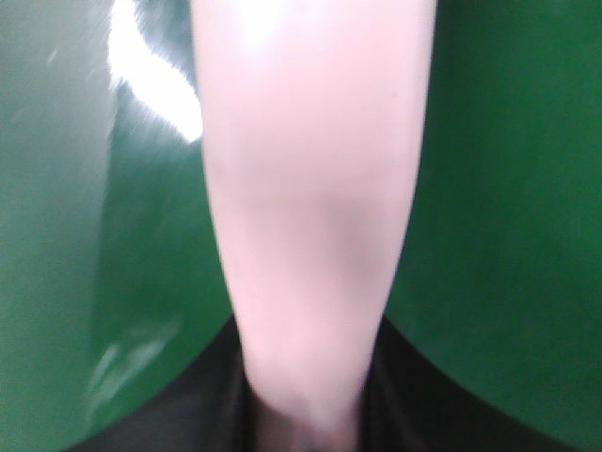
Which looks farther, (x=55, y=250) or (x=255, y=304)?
(x=55, y=250)

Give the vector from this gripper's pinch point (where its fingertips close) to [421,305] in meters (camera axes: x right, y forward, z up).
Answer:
(0.056, 0.096, -0.014)

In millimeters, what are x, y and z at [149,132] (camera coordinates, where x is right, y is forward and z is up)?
(-66, 203, 34)

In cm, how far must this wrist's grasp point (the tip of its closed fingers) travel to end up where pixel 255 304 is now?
2.0

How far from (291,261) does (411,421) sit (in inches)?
1.24

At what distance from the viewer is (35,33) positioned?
0.644 feet

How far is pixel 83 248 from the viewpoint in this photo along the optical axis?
8.43 inches

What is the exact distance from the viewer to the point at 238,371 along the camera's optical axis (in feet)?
0.27

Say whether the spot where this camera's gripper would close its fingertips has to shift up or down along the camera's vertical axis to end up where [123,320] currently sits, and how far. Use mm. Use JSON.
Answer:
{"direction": "down", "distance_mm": 22}

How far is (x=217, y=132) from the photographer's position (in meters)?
0.08

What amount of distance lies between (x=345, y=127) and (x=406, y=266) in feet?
0.49

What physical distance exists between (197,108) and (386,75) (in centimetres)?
14.0

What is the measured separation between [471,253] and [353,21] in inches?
6.49

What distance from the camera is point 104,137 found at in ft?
0.67

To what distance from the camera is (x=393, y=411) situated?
0.225ft

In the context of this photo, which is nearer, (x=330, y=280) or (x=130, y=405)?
(x=330, y=280)

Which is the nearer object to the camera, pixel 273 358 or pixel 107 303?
pixel 273 358

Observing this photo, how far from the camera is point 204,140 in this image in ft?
0.28

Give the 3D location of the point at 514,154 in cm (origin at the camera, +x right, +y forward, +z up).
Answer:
(9.2, 20.2, 2.4)

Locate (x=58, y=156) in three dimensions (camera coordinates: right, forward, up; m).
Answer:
(-0.106, 0.206, 0.024)

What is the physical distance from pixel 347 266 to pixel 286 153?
2.4 centimetres

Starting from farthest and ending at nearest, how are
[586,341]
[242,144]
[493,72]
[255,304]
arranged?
[586,341], [493,72], [255,304], [242,144]

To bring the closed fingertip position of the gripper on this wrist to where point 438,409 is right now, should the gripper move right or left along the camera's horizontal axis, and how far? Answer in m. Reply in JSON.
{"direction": "right", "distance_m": 0.020}

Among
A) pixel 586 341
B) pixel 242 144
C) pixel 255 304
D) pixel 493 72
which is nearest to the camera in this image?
pixel 242 144

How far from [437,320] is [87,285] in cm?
16.3

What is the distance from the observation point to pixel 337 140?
7.5cm

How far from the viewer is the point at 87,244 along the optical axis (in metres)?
0.21
